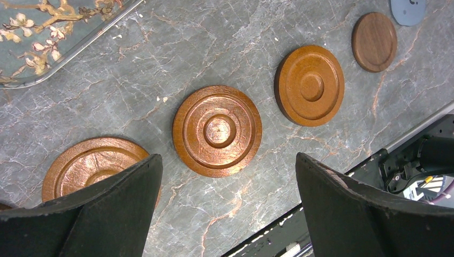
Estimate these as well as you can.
**Question:** To grab the darker brown coaster at (216, 121), do I steer left or right?
**Answer:** left

**Question:** Is the grey-blue coaster at (413, 13) less than 30in from the gripper's fingertips? Write 1 for yes and 0 for no.
**Answer:** 1

**Question:** Checking alignment with the floral rectangular tray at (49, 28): does the arm go left or right?
**Answer:** left

**Question:** After a 8in push forward along its pointing axis, is the end effector still shy of the darker brown coaster at (216, 121)? Write 1 for yes and 0 for no.
**Answer:** 0

**Question:** Estimate how much forward motion is left before the fingertips draw level with the floral rectangular tray. Answer in inches.
**Answer:** approximately 5.2in

